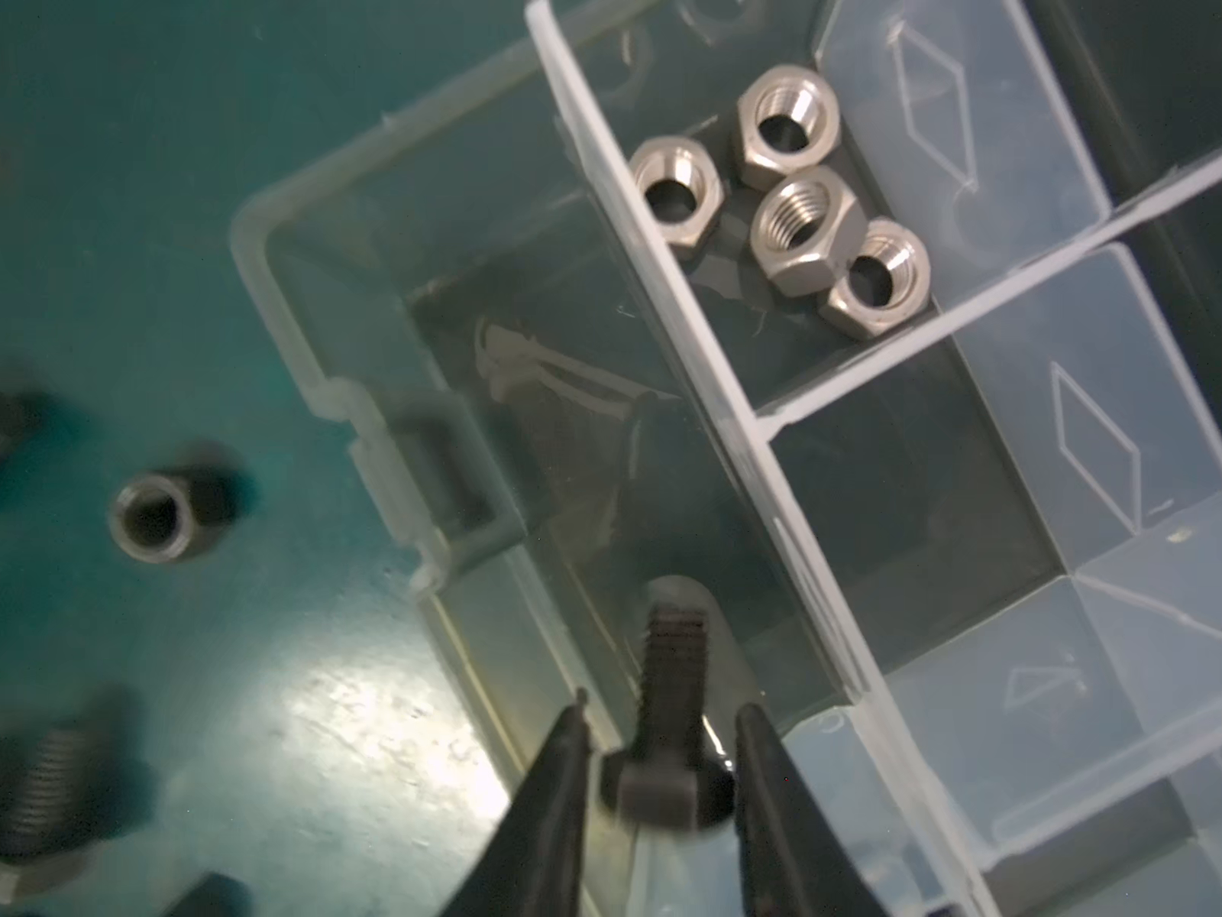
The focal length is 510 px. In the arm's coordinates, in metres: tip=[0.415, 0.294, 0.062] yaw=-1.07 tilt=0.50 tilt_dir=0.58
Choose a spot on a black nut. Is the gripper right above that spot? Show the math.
Black nut: pixel (160, 516)
Going straight down, the gripper lands at: (656, 648)
Error right in the picture ≈ -0.131 m
Error up in the picture ≈ 0.034 m
Picture right, in the arm's axes = (cos(yaw), sin(yaw)) = (cos(-1.07), sin(-1.07)) = (0.480, -0.877)
Picture up, in the arm's axes = (-sin(yaw), cos(yaw)) = (0.877, 0.480)
Move = error right · picture right + error up · picture up = -0.131 · (0.480, -0.877) + 0.034 · (0.877, 0.480) = (-0.033, 0.131) m
New position = tip + move = (0.415, 0.294) + (-0.033, 0.131) = (0.382, 0.425) m
Length of the move = √((-0.033)² + 0.131²) = 0.135 m
Lined up (within 0.02 m)? 0.135 ≥ 0.02, so no
